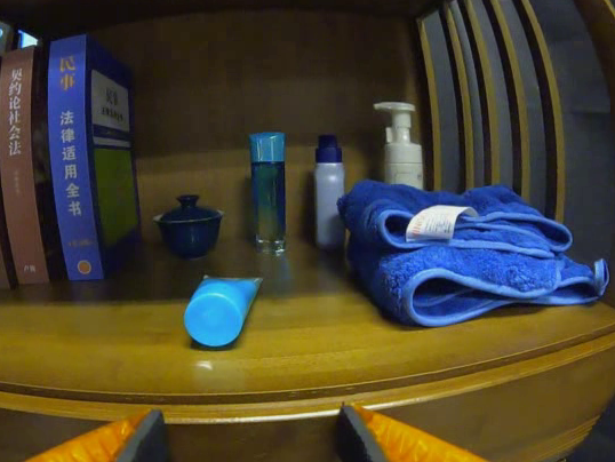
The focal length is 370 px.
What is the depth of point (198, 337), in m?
0.19
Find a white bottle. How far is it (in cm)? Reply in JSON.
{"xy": [327, 189], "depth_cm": 39.2}
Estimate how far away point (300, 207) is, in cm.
49.1
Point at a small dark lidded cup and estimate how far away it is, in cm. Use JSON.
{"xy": [190, 225], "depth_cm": 36.8}
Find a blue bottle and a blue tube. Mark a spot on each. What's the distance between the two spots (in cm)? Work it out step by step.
Blue bottle: at (266, 189), depth ~ 38.7 cm
Blue tube: at (222, 310), depth ~ 18.8 cm
Difference across the image ~ 12.3 cm
Depth difference = 38.7 - 18.8 = 19.9 cm
Total distance = sqrt(difference across the image**2 + depth difference**2) = sqrt(12.3**2 + 19.9**2) = 23.4 cm
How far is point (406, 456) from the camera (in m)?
0.10
